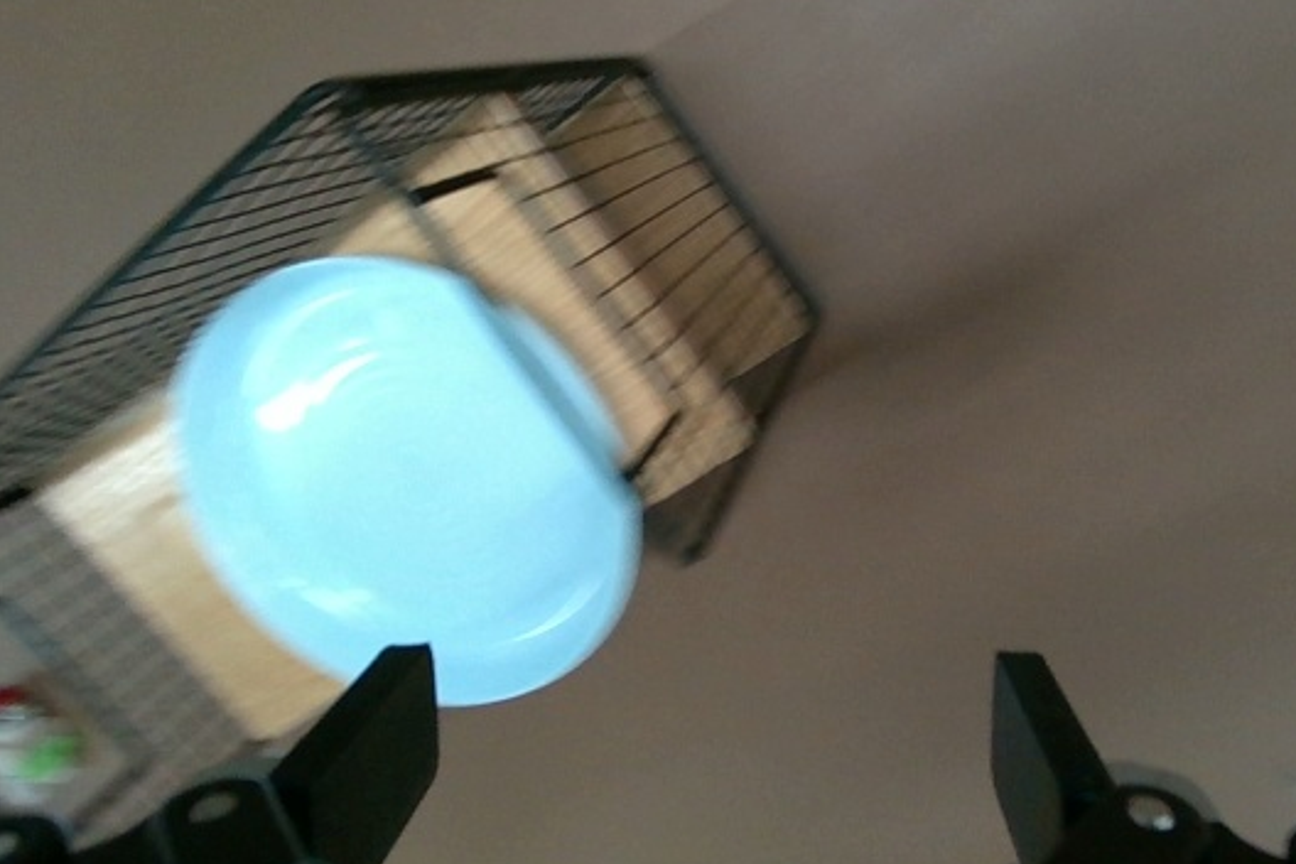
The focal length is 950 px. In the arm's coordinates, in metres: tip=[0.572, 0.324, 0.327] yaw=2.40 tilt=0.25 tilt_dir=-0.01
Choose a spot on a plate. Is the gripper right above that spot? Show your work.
Plate: pixel (401, 474)
Where the gripper would land: (882, 264)
Error right in the image ≈ -0.163 m
Error up in the image ≈ -0.046 m
Image right, in the arm's axes = (cos(yaw), sin(yaw)) = (cos(2.40), sin(2.40)) = (-0.737, 0.675)
Image up, in the arm's axes = (-sin(yaw), cos(yaw)) = (-0.675, -0.737)
Move = error right · image right + error up · image up = -0.163 · (-0.737, 0.675) + (-0.046) · (-0.675, -0.737) = (0.151, -0.076) m
New position = tip + move = (0.572, 0.324) + (0.151, -0.076) = (0.723, 0.248) m
Length of the move = √(0.151² + (-0.076)²) = 0.169 m
Lined up (within 0.02 m)? 0.169 ≥ 0.02, so no
